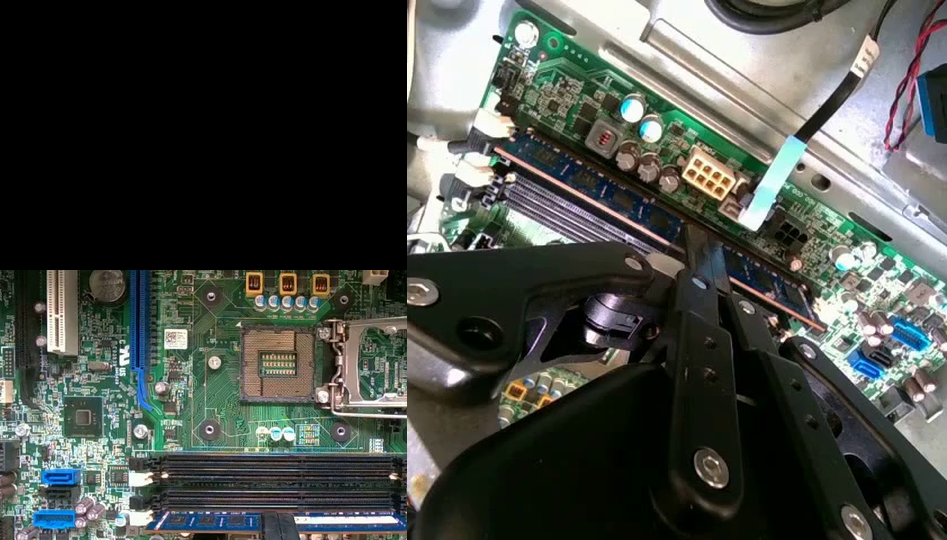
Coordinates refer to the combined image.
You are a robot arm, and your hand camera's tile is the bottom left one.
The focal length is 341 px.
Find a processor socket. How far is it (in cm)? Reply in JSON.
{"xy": [275, 363], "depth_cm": 19.3}
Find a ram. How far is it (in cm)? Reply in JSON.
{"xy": [211, 521], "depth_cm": 17.7}
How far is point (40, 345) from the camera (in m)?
0.18
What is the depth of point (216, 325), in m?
0.19
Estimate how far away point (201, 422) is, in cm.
19.5
